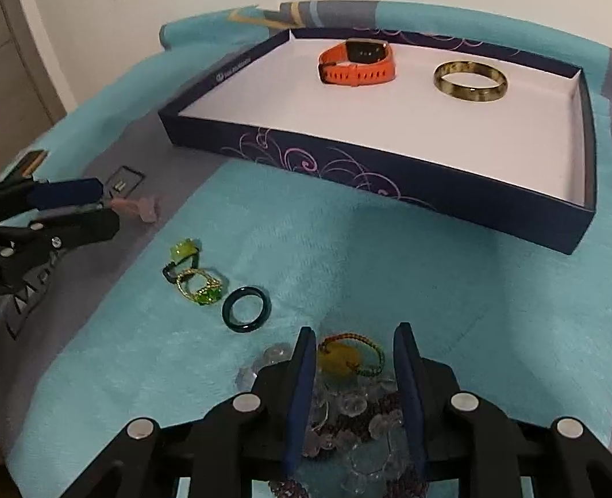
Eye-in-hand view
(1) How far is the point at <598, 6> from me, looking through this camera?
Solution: I'd say 0.183 m.
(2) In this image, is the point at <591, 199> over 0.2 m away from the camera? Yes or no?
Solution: no
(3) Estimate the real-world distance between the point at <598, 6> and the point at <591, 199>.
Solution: 0.263 m
